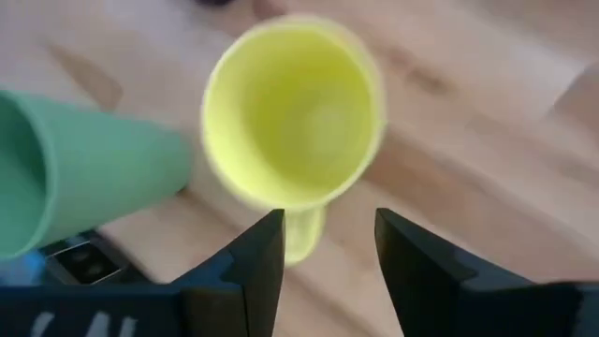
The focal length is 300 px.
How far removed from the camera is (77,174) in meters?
0.151

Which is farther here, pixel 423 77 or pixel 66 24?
pixel 66 24

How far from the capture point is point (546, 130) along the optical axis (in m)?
0.184

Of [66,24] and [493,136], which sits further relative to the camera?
[66,24]

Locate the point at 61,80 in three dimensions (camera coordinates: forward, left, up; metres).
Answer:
(0.309, 0.250, 0.093)

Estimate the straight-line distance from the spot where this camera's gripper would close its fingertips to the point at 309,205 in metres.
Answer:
0.034

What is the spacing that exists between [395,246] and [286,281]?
17.4 cm

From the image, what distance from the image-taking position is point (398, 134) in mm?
213

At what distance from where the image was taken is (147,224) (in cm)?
28.9

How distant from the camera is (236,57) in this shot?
0.484ft

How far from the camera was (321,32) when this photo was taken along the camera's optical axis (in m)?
0.133

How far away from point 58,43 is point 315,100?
28.2 centimetres

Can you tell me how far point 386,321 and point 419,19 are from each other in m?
0.214

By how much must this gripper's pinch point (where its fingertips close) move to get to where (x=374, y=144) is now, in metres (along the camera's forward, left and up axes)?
(0.024, -0.020, 0.030)

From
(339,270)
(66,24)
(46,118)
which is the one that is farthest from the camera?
(66,24)

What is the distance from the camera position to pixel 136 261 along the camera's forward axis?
0.295m

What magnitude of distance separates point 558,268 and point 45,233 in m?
0.282

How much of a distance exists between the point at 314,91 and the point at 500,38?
12.4cm

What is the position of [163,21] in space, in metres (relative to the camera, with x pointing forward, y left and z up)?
(0.268, 0.126, 0.132)

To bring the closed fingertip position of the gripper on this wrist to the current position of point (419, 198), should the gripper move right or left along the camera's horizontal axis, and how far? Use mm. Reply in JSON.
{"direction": "right", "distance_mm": 69}

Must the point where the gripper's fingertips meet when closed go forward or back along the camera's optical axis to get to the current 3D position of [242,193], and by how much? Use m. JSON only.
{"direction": "forward", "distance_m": 0.038}

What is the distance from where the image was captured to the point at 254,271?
0.063 metres

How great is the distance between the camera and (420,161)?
20.8 centimetres

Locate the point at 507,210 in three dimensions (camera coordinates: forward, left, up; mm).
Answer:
(192, -129, -25)

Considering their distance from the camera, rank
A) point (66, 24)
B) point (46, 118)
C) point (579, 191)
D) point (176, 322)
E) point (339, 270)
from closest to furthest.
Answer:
point (176, 322), point (46, 118), point (579, 191), point (339, 270), point (66, 24)

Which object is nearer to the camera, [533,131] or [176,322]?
[176,322]

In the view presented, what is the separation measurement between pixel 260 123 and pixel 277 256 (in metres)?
0.131
